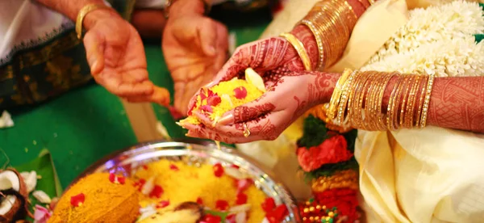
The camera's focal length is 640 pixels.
Roughly how far is the gold bangle located at (344, 98) from the heap of rice located at (227, 96) in the actual scene, in cm? No need to be exact. Answer in JSON.
Answer: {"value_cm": 13}
Could you tell me the width of the stack of gold bangles located at (370, 98), in cm? No need to be exact. Answer in JSON.
Answer: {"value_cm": 6}
What is the maximum extent of the gold bangle located at (344, 98), in cm? No need to be exact. Answer in JSON.
Answer: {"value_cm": 6}
At what distance from the camera does the gold bangle located at (344, 98) appear, in cm? No need to be exact. Answer in JSON.
Answer: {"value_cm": 69}
Which is the bigger of the two objects in reality, the heap of rice located at (227, 96) or the gold bracelet located at (381, 101)? Answer in JSON.
Answer: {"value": "heap of rice"}
